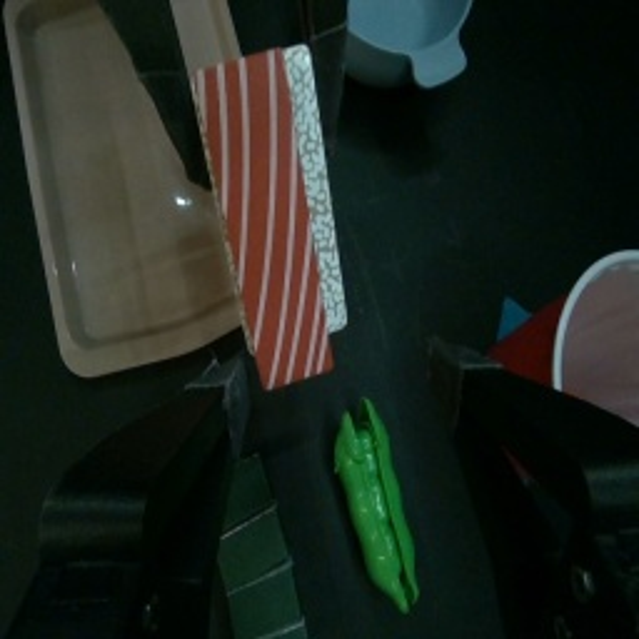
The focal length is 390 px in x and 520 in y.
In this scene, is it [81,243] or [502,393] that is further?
[81,243]

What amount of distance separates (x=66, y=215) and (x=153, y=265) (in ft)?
0.20

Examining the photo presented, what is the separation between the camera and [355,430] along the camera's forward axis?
0.24m

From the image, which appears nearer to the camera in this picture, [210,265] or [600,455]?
[600,455]

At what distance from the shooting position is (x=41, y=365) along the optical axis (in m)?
0.23

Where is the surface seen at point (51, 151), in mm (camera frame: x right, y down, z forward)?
(-176, -81, 252)

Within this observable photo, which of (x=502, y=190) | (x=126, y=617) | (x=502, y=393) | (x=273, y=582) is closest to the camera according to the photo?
(x=126, y=617)

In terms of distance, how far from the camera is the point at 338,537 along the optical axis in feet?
0.77

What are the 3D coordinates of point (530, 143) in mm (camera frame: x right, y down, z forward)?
(169, -106, 315)

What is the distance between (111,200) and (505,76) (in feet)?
1.03

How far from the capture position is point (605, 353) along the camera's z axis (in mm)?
187

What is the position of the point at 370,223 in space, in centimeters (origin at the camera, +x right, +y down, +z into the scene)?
(3.5, -5.0, 27.8)

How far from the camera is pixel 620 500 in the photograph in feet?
0.23

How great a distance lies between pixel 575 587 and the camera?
76mm

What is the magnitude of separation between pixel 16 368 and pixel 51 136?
0.12 m

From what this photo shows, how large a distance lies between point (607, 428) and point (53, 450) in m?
0.26

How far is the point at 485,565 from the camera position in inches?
9.53

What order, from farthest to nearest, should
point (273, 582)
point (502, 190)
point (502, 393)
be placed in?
point (502, 190), point (273, 582), point (502, 393)

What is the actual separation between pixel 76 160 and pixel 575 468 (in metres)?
0.29

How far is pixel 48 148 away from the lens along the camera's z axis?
251mm

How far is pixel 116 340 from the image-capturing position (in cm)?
23.6

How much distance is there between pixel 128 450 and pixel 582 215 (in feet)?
1.13

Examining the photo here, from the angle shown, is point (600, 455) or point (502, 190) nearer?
point (600, 455)
